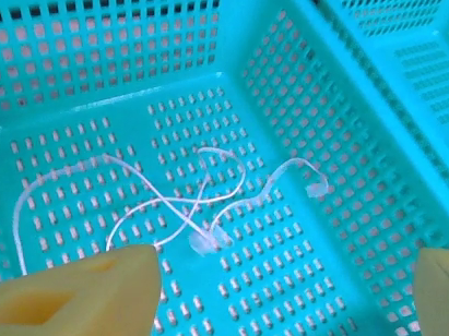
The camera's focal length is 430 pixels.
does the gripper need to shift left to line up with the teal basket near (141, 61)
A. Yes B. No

A.

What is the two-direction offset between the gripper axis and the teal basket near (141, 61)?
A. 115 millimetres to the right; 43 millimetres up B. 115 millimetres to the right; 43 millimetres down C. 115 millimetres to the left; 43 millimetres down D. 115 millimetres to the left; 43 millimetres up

C.

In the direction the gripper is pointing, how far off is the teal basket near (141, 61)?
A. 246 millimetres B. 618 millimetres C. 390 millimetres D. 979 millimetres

A.

